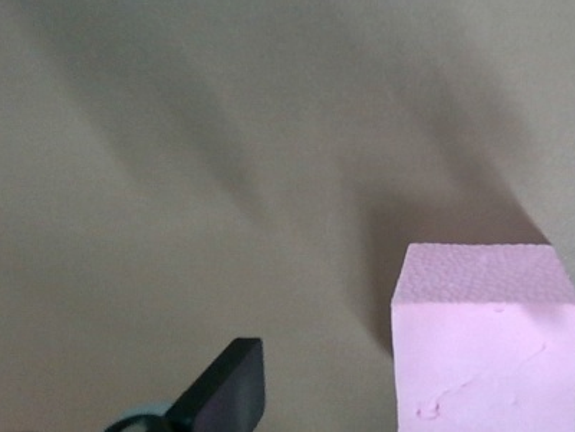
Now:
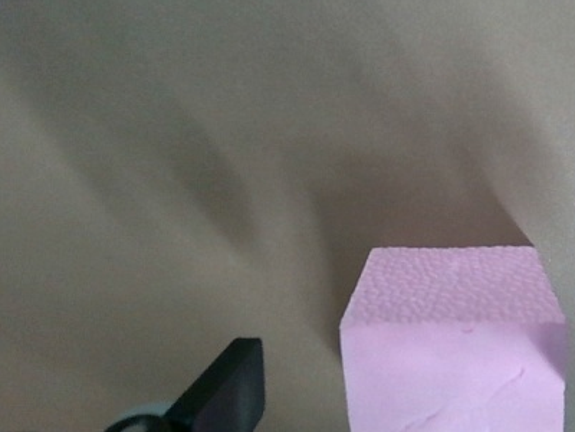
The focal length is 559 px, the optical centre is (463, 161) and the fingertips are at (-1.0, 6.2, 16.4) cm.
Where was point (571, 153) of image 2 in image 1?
out of view
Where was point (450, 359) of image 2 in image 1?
[482, 335]
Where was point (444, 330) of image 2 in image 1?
[479, 309]
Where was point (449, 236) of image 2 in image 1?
[476, 234]
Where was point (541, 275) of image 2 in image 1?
[559, 268]
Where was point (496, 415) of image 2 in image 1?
[521, 384]
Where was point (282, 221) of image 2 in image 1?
[330, 217]
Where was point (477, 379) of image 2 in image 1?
[506, 352]
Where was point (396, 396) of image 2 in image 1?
[436, 366]
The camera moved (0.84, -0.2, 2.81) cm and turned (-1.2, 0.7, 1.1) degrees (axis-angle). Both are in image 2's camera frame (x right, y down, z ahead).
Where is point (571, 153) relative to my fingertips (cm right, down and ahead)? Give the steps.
Match in image 1: out of view, so can't triangulate
Depth ≈ 19.5 cm
Right of the camera = (x - centre x) × depth / focal length = (571 - 463) × 19.5 / 559 = 3.8 cm
Down from the camera = (y - centre y) × depth / focal length = (153 - 161) × 19.5 / 559 = -0.3 cm
From the fingertips = (right, down, depth) - fingertips = (3.8, -0.3, 19.5) - (-1.0, 6.2, 16.4) = (4.8, -6.5, 3.1) cm
Between the fingers? no
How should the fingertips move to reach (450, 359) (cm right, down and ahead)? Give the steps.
Match in image 1: (482, 335)
Lens distortion: small
Without the rotation = (482, 335) rotated by (1.2, -0.7, -1.1) degrees = (478, 322)
Parallax in y = 322 - 359 = -37 px
Pixels from centre = 322 - 161 = 161 px
Depth = (focal length × move down - pixels from centre × move ahead) / parallax = (559 × (-0.2) - 161 × 2.81) / (-37) = (-111.8 - 452.41) / (-37) = -564.21 / (-37) = 15.2 cm
Right of the camera = (x - centre x) × depth / focal length = (450 - 463) × 15.2 / 559 = -0.4 cm
Down from the camera = (y - centre y) × depth / focal length = (359 - 161) × 15.2 / 559 = 5.4 cm
From the fingertips = (right, down, depth) - fingertips = (-0.4, 5.4, 15.2) - (-1.0, 6.2, 16.4) = (0.6, -0.8, -1.2) cm
Between the fingers? yes
